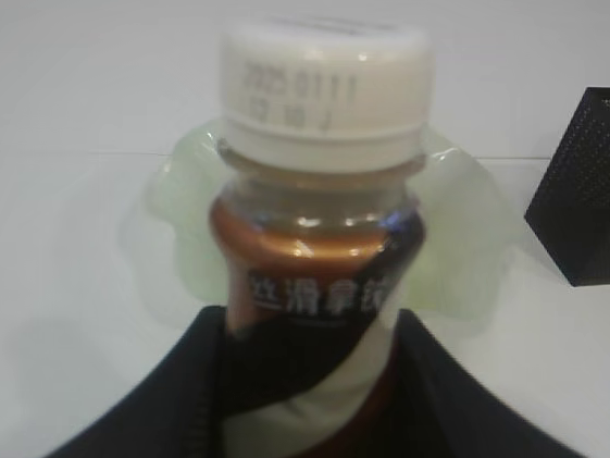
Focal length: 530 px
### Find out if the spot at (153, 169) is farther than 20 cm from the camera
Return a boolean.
true

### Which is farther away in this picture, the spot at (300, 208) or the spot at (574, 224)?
Looks like the spot at (574, 224).

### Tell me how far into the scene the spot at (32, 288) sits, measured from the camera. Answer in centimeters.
31.5 cm or so.

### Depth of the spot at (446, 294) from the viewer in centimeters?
Approximately 33.7 cm.

